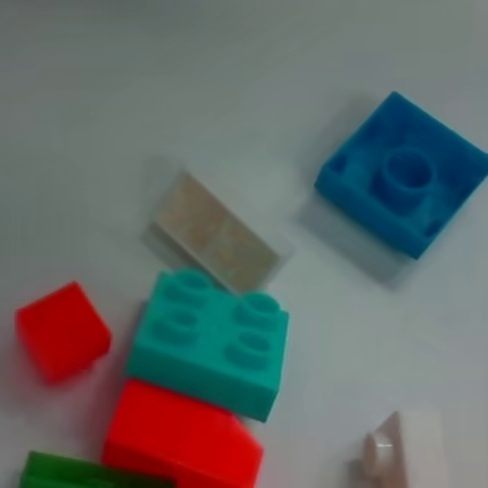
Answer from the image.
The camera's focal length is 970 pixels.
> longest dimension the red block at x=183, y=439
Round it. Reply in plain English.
It's 0.03 m long.
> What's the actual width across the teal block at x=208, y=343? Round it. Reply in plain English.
Maybe 0.03 m.
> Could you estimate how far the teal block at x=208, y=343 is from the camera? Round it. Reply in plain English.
The depth is 0.20 m.
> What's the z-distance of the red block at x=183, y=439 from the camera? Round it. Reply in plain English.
Looks like 0.20 m.
